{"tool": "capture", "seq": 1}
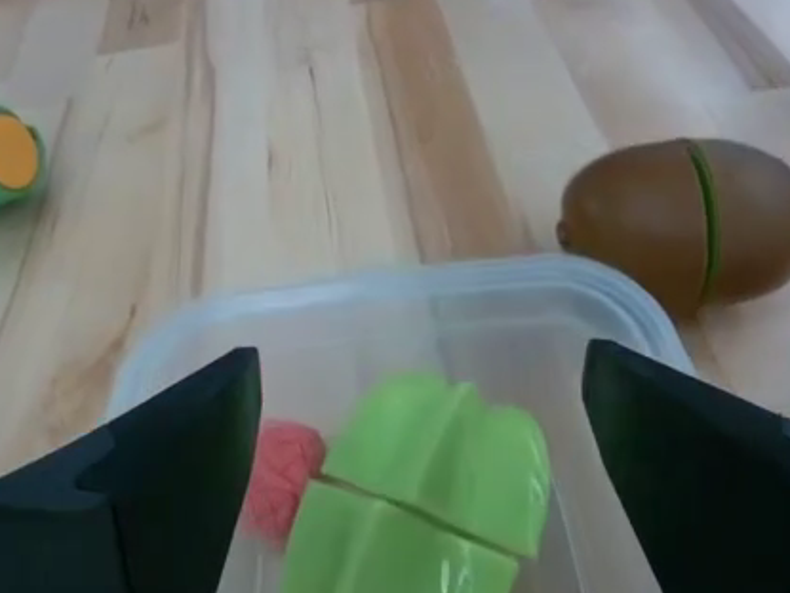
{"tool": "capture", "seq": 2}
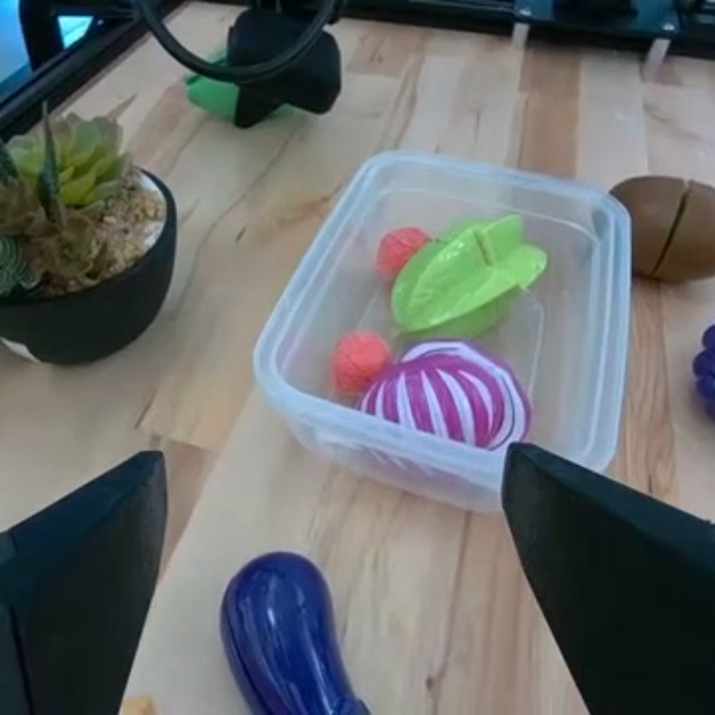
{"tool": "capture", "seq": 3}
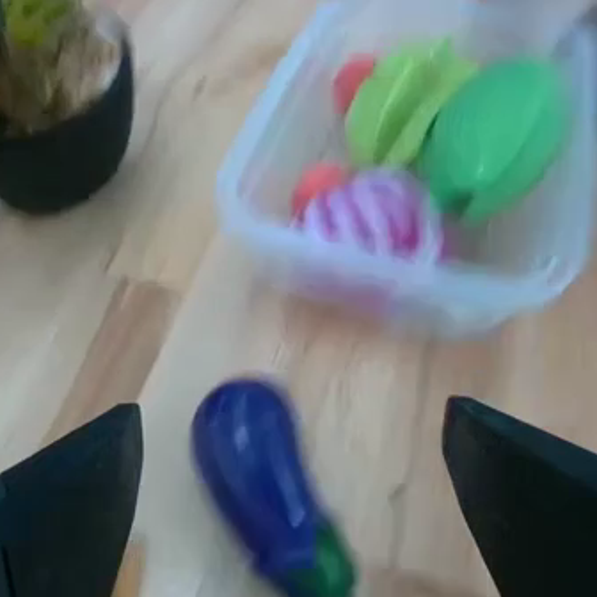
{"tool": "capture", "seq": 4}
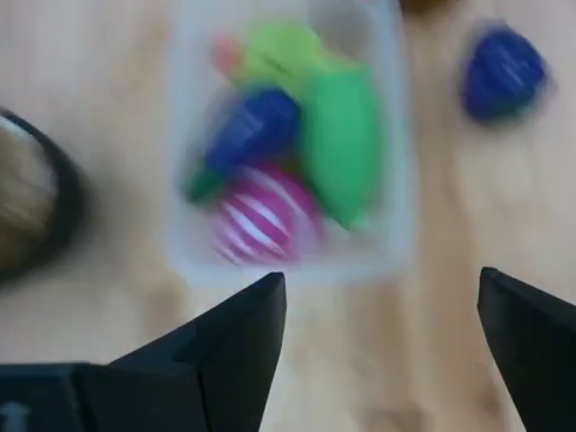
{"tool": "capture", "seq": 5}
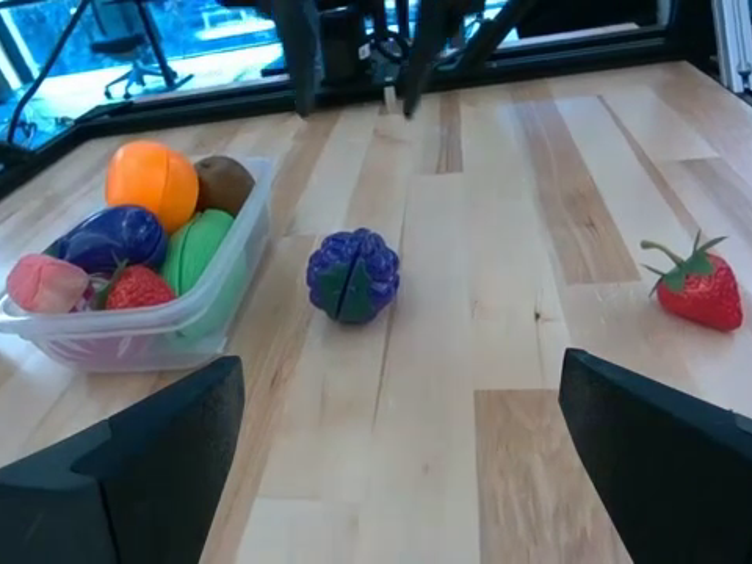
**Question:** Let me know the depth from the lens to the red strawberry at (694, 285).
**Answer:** around 22 centimetres

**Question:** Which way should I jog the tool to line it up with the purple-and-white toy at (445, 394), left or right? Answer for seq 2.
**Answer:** right

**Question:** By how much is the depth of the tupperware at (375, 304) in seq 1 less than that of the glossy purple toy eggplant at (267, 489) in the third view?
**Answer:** 2 centimetres

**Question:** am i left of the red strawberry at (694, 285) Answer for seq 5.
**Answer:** yes

